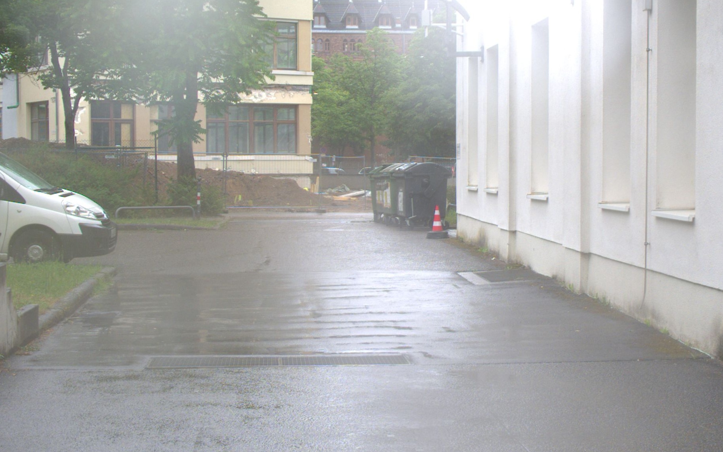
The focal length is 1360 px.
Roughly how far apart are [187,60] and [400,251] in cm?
1630

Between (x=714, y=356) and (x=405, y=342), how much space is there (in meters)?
2.71

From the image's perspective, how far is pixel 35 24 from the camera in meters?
35.4

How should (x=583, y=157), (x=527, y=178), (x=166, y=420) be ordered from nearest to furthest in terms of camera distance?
(x=166, y=420) < (x=583, y=157) < (x=527, y=178)

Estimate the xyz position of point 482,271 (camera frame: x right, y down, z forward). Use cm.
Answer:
(166, 61, 1860)

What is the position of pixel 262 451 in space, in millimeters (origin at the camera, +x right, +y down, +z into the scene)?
(-538, 1212, 7355)

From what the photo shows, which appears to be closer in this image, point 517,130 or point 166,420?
point 166,420

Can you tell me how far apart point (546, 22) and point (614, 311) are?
5.31m

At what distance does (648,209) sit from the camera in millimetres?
12972

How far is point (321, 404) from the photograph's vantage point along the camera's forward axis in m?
8.99

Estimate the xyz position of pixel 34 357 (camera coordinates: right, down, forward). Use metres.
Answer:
(-2.71, 1.08, 11.28)

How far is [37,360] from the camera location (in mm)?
11150

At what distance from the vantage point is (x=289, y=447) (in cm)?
754

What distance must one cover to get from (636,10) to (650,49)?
4.93ft

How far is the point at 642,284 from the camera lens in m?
13.2

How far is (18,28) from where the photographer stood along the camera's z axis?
3464 cm

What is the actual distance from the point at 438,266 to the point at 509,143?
7.34 ft

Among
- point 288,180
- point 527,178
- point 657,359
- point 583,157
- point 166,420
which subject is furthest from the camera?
point 288,180

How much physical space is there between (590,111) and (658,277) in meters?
2.88

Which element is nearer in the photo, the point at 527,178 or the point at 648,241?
the point at 648,241

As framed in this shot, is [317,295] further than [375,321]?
Yes

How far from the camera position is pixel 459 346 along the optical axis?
11.9 metres

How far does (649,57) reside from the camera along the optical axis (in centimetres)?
1291
